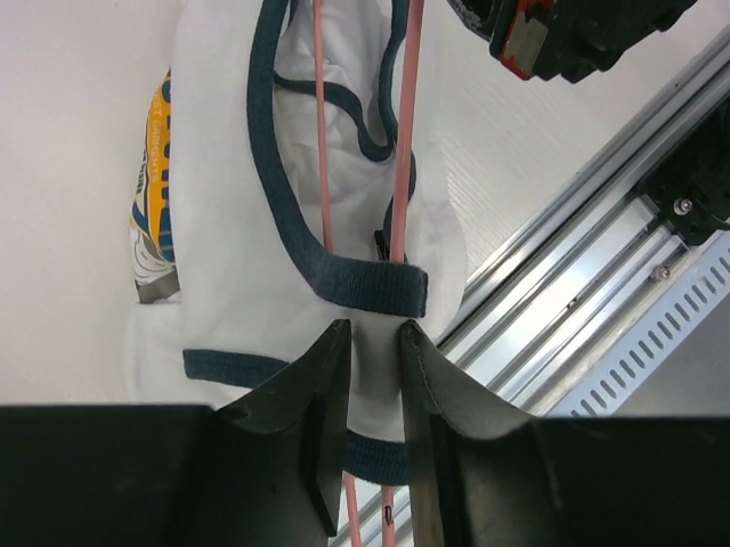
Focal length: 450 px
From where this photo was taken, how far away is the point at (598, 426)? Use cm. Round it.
3 cm
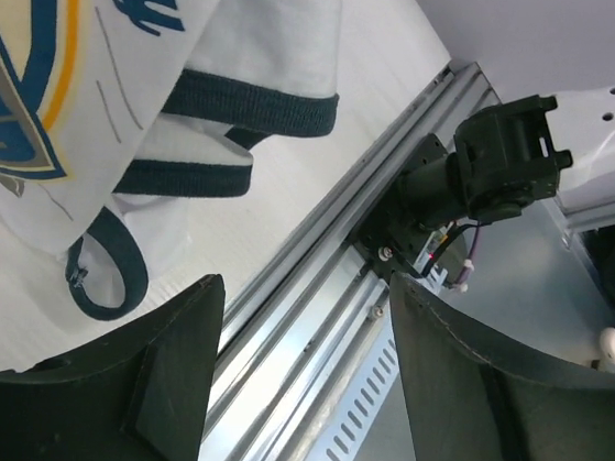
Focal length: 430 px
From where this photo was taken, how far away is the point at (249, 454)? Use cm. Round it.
28 cm
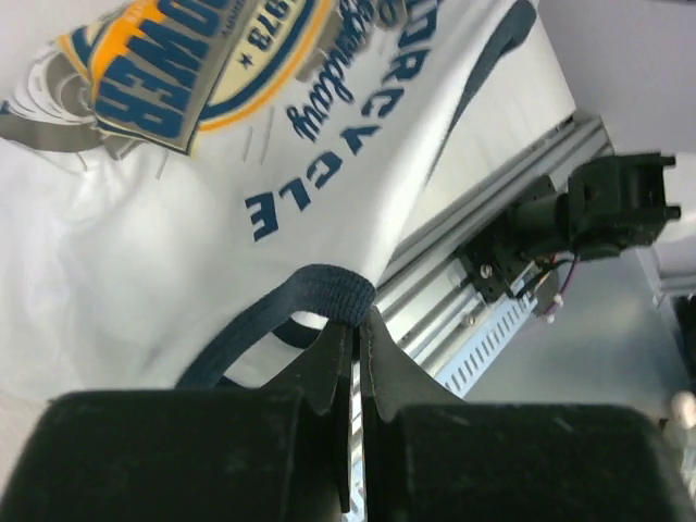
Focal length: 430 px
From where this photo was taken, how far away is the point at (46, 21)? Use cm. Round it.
25 cm
